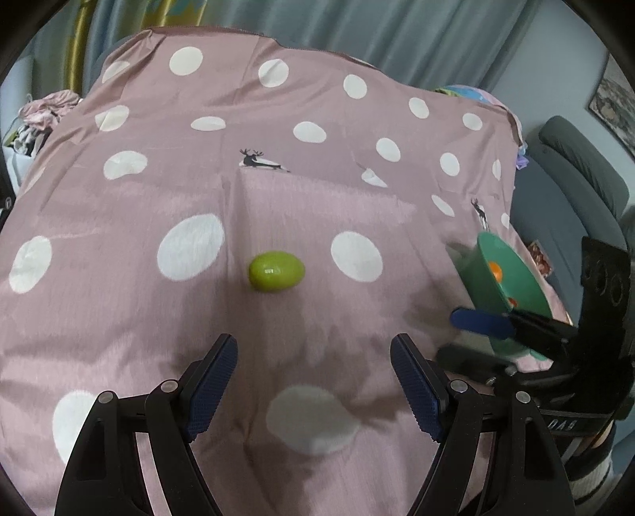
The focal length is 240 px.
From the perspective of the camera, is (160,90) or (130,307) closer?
(130,307)

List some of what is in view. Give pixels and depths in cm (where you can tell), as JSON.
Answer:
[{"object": "pink dotted cloth", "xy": [318, 206], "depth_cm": 29.3}, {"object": "green oval fruit", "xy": [277, 271], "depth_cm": 19.6}, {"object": "grey chair", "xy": [576, 175]}]

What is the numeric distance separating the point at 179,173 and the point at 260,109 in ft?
0.875

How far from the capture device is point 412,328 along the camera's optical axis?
0.794 feet

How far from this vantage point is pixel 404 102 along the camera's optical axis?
50.8 centimetres

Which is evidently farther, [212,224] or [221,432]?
[212,224]

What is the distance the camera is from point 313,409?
0.536 ft

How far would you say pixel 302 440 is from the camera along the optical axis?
0.123 m

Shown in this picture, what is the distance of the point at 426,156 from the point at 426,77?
77.7 cm

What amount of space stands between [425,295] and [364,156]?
0.333 m

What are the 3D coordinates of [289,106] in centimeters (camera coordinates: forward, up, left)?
(43.2, 34.8, 5.6)

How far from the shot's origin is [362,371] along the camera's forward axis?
199mm

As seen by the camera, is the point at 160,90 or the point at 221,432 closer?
the point at 221,432

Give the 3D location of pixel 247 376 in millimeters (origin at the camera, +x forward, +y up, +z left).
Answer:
(160, -76, 49)

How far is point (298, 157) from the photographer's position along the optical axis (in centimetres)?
37.8

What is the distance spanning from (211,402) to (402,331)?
206mm

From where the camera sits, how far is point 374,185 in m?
0.370

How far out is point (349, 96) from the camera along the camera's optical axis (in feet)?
1.512
